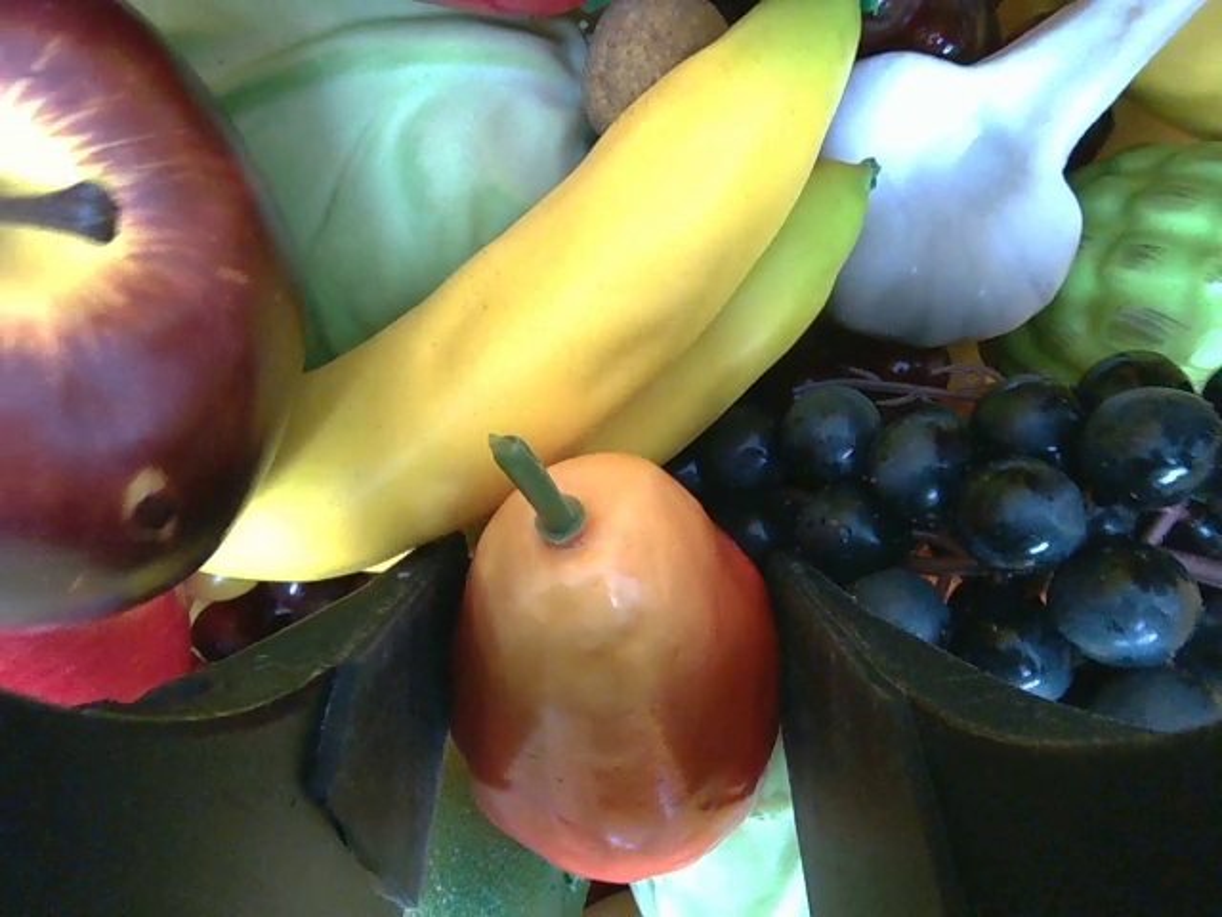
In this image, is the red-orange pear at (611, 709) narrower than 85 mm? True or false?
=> True
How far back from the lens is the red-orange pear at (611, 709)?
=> About 0.104 m from the camera.
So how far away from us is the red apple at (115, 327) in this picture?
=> Its depth is about 0.080 m.
